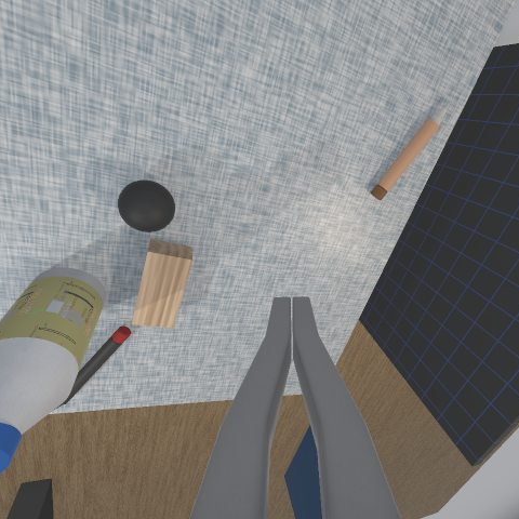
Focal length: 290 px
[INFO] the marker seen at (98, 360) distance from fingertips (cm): 28.8
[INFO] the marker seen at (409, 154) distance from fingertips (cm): 25.6
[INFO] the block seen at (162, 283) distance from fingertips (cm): 19.2
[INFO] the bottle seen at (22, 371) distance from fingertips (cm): 17.9
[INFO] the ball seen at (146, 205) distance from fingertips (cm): 16.2
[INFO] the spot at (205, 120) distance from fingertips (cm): 19.7
